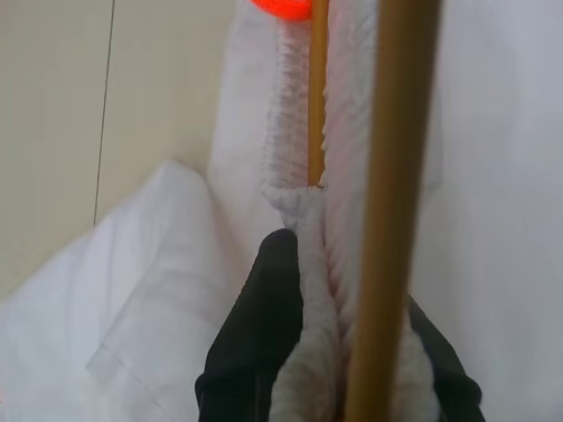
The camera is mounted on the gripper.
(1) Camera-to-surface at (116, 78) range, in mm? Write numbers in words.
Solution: two hundred sixty-four millimetres
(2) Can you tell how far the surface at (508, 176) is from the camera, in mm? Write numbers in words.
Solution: one hundred seventy-three millimetres
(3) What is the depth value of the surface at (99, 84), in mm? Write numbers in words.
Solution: two hundred seventy-two millimetres
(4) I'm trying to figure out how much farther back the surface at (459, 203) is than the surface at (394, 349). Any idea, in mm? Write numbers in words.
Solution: one hundred thirteen millimetres
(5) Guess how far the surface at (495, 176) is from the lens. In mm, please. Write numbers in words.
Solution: one hundred seventy-five millimetres
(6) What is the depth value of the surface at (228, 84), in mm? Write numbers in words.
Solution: two hundred twenty-six millimetres
